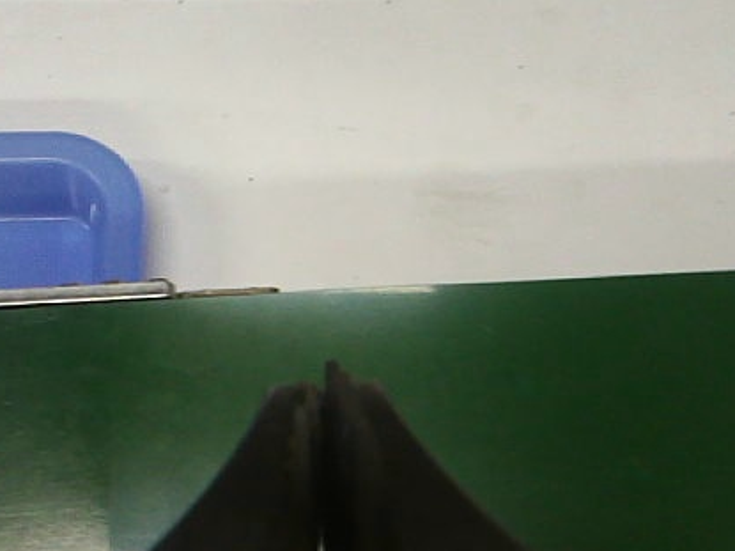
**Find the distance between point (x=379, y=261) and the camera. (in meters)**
0.357 meters

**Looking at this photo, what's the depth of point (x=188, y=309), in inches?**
10.7 inches

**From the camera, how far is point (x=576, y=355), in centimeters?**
27.8 centimeters

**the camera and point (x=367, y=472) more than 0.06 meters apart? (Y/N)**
Y

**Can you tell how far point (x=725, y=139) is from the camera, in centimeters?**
39.0 centimeters

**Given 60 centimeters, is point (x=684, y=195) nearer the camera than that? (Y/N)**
Y

